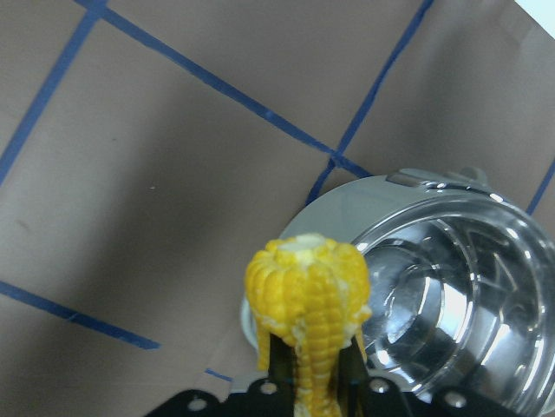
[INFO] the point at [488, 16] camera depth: 40.9cm
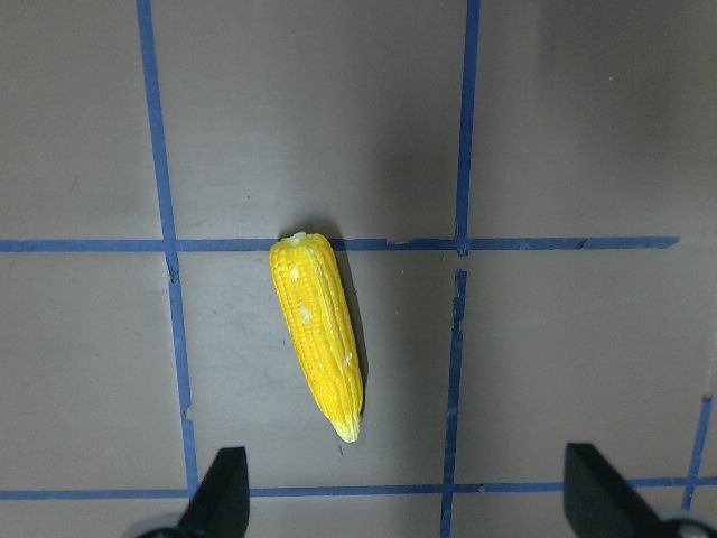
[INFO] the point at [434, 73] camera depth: 38.8cm
